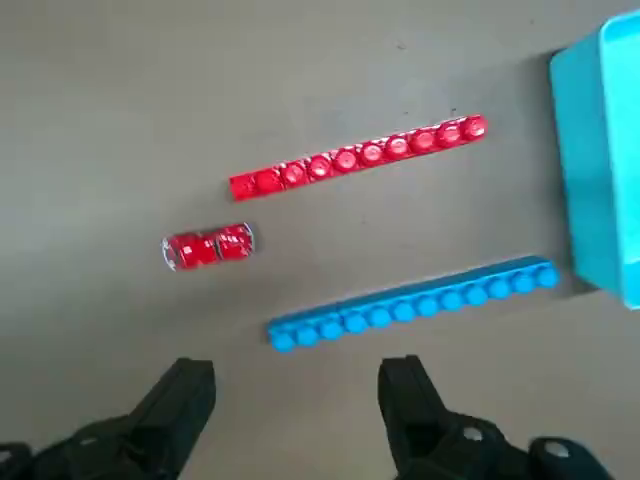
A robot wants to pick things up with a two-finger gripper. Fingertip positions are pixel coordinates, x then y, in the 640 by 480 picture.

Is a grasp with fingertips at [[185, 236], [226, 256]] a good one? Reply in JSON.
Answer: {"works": false, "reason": "too_narrow"}

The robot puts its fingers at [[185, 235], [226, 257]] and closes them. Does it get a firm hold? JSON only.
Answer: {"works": false, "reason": "too_narrow"}

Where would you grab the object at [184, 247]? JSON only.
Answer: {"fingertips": [[204, 223], [216, 266]]}

